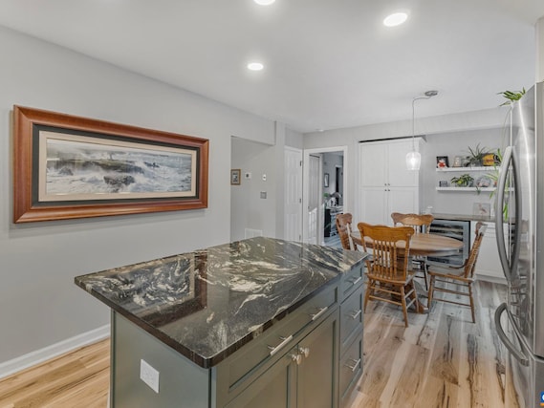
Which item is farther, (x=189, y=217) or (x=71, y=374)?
(x=189, y=217)

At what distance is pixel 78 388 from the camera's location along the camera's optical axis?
194 centimetres

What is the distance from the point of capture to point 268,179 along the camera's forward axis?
16.2 feet

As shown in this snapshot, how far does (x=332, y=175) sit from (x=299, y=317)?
24.1 feet

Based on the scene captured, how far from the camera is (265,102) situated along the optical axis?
3.75 m

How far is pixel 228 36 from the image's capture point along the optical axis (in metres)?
2.14

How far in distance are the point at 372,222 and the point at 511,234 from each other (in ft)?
11.3

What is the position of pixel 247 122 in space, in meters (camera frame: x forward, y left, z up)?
(4.21, 0.37, 1.20)

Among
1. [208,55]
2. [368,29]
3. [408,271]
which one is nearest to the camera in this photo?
[368,29]

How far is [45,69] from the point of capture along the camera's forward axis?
2194 mm

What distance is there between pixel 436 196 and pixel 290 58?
3.83 m

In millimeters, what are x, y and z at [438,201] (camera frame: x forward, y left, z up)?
(4939, -2861, 48)

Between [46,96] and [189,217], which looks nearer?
[46,96]

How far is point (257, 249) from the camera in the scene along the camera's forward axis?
2.13 metres

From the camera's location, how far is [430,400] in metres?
1.87

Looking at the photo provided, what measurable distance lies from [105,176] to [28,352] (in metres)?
1.49

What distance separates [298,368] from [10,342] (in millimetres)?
2240

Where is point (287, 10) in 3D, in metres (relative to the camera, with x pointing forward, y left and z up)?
(1.82, -0.10, 1.23)

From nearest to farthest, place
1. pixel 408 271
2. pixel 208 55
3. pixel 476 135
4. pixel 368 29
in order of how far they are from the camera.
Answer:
pixel 368 29
pixel 208 55
pixel 408 271
pixel 476 135

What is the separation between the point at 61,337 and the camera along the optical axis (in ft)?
7.69

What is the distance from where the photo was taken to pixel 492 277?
4174 mm

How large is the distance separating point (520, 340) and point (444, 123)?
3.69 m
